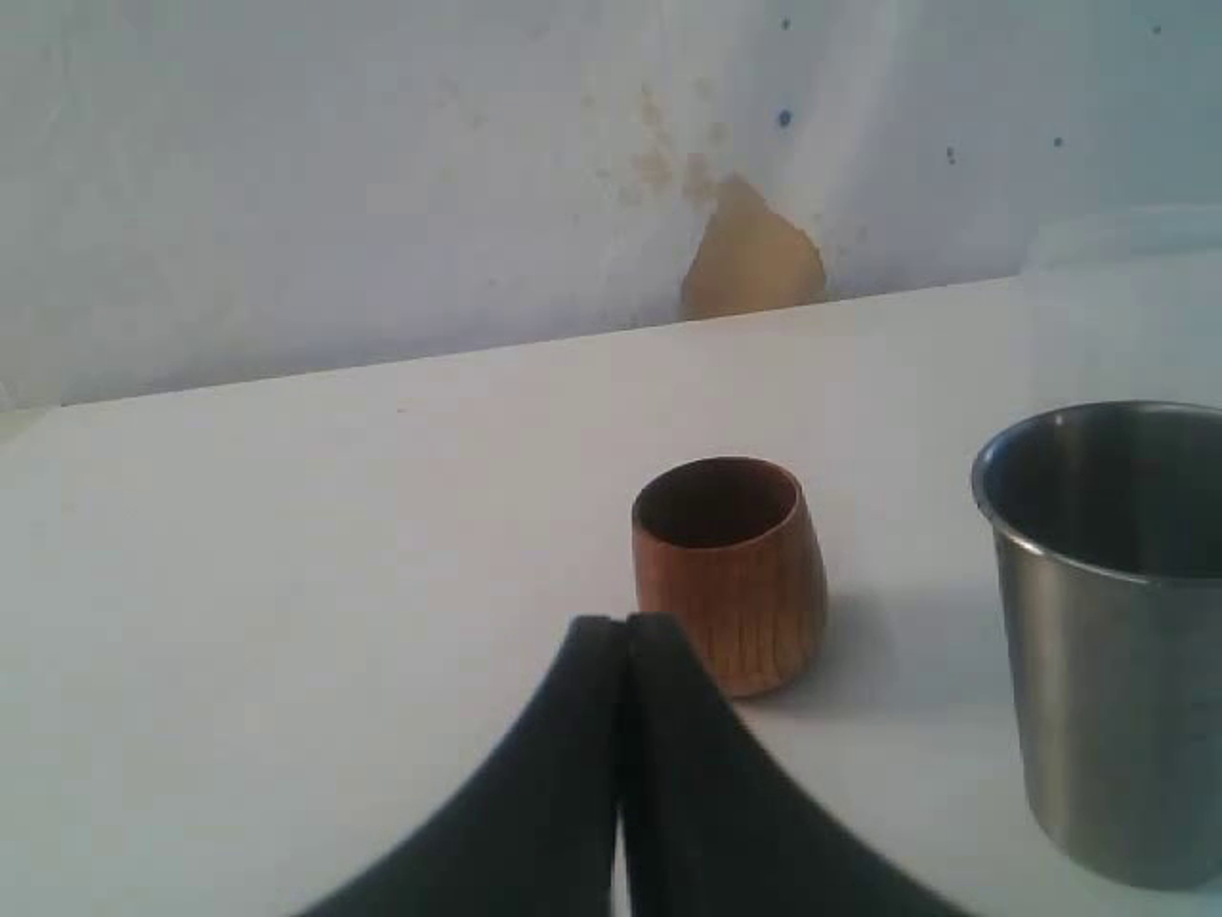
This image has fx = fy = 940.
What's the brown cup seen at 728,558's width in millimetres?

Looks like 68 millimeters.

